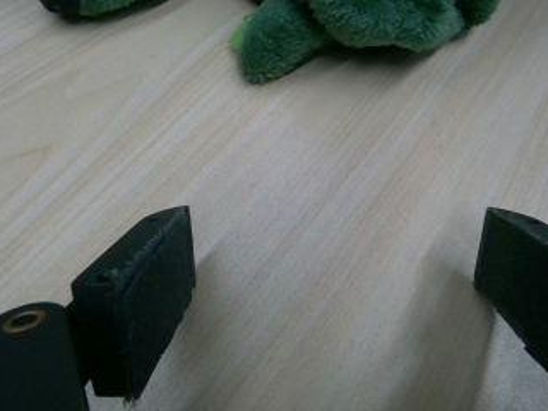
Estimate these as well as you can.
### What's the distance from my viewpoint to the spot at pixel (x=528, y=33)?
Roughly 14.5 centimeters from the viewpoint.

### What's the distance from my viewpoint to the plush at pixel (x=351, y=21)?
Roughly 11.5 centimeters from the viewpoint.

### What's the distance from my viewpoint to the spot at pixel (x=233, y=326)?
Roughly 9.9 centimeters from the viewpoint.

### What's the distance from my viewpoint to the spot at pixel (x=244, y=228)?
Roughly 11.2 centimeters from the viewpoint.

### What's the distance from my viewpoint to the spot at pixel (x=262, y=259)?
Roughly 10.7 centimeters from the viewpoint.

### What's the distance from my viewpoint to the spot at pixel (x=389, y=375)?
Roughly 9.0 centimeters from the viewpoint.

